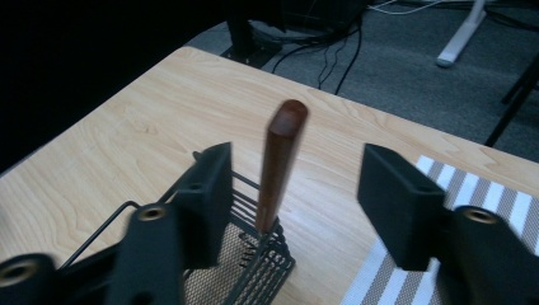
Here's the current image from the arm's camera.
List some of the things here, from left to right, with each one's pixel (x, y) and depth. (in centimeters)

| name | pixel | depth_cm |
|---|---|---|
| brown wooden handle | [285, 130] | 8.7 |
| gray striped placemat | [378, 281] | 25.2 |
| white metal table leg | [453, 50] | 126.9 |

